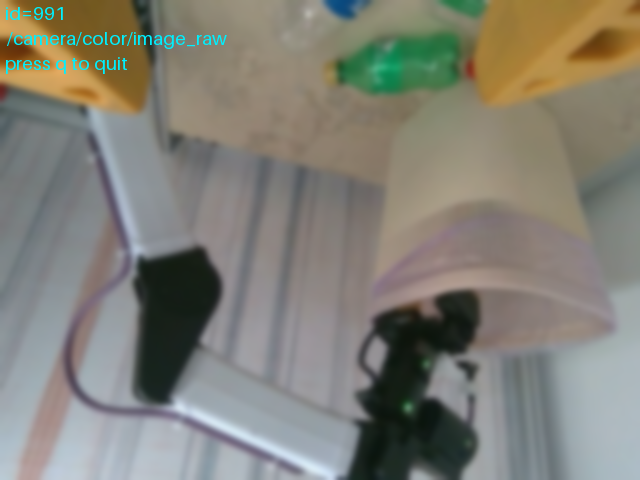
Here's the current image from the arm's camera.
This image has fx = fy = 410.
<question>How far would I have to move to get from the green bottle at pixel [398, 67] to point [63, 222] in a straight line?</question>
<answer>approx. 0.573 meters</answer>
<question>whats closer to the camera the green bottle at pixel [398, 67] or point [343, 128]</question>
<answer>the green bottle at pixel [398, 67]</answer>
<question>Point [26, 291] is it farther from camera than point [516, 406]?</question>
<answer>no</answer>
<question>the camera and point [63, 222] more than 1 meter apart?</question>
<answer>no</answer>
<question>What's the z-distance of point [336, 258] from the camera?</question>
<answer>approx. 0.779 meters</answer>
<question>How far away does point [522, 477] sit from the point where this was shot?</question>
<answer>approx. 0.706 meters</answer>
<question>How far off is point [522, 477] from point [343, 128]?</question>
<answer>approx. 0.672 meters</answer>
